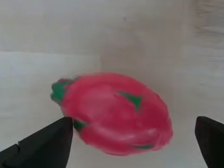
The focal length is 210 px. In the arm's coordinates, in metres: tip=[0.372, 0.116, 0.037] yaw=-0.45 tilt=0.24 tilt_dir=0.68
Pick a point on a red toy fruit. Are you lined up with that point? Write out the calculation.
Red toy fruit: pixel (114, 113)
Going straight down, the gripper lands at: (136, 127)
Error right in the image ~ -0.012 m
Error up in the image ~ 0.008 m
Image right, in the arm's axes = (cos(yaw), sin(yaw)) = (cos(-0.45), sin(-0.45)) = (0.900, -0.435)
Image up, in the arm's axes = (-sin(yaw), cos(yaw)) = (0.435, 0.900)
Move = error right * image right + error up * image up = -0.012 * (0.900, -0.435) + 0.008 * (0.435, 0.900) = (-0.007, 0.012) m
Target = tip + move = (0.372, 0.116) + (-0.007, 0.012) = (0.365, 0.128) m
Distance to move = sqrt((-0.007)**2 + 0.012**2) = 0.014 m
Lined up (within 0.02 m)? 0.014 < 0.02, so yes
